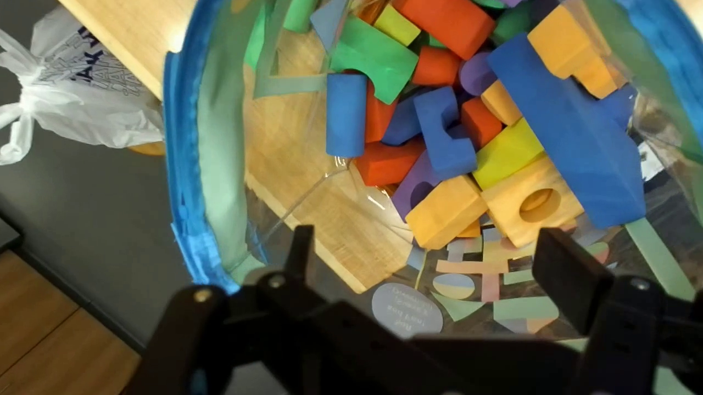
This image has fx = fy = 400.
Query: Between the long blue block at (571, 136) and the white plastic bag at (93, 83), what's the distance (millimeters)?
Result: Close to 763 mm.
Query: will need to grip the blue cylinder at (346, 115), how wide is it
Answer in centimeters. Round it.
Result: Approximately 4 cm.
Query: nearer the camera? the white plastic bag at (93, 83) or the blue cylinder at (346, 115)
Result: The blue cylinder is nearer.
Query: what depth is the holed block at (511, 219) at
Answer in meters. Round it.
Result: Its depth is about 0.37 m.
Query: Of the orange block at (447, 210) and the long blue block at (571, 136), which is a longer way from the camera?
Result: Looks like the orange block.
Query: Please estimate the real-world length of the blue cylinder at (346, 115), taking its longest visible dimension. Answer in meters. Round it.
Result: Around 0.08 m, longest side.
